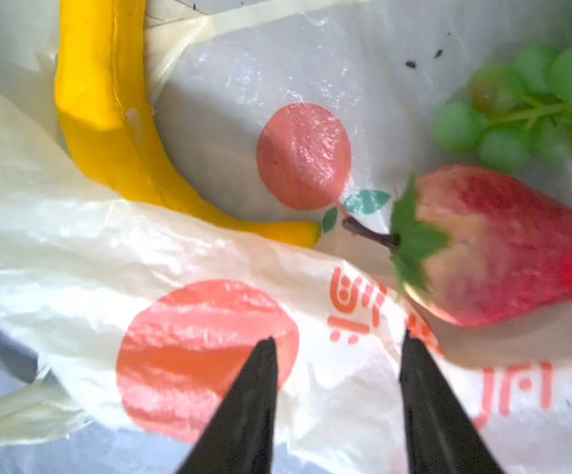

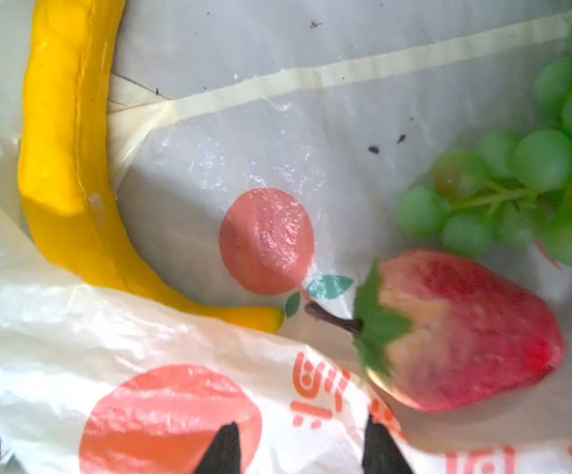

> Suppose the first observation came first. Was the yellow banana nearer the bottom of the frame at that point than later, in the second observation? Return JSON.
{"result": "no"}
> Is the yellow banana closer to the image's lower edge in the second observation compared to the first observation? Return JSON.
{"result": "yes"}
